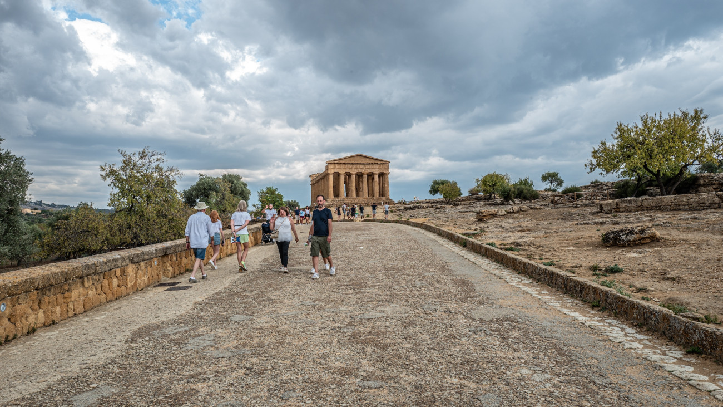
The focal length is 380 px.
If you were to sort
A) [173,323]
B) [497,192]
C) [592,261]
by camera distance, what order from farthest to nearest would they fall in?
[497,192] → [592,261] → [173,323]

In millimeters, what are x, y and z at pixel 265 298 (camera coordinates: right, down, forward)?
(-1615, 1592, 6355)

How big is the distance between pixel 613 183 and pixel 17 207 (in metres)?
57.4

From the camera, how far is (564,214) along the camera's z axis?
2247 cm

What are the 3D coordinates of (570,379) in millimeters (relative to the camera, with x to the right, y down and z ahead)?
(1725, 1453, 3129)

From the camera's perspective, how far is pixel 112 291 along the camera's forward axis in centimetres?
663

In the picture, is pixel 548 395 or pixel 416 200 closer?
pixel 548 395

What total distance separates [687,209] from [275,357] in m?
20.7

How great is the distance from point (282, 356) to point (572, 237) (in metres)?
12.4

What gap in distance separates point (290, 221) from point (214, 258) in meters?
2.51

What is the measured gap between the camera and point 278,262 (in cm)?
1098

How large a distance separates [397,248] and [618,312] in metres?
8.46

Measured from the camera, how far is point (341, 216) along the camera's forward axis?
4353 cm

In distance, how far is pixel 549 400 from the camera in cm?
279

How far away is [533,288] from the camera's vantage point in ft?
22.9

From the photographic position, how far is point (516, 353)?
12.1ft

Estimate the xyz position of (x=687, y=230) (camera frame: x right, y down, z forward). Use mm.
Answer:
(10042, 823, 11711)

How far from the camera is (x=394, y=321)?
4805mm

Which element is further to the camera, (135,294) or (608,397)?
(135,294)

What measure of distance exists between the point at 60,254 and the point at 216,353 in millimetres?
32273

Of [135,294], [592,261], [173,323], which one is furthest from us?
[592,261]

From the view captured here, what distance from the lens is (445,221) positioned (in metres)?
27.0

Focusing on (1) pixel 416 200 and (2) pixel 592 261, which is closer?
(2) pixel 592 261
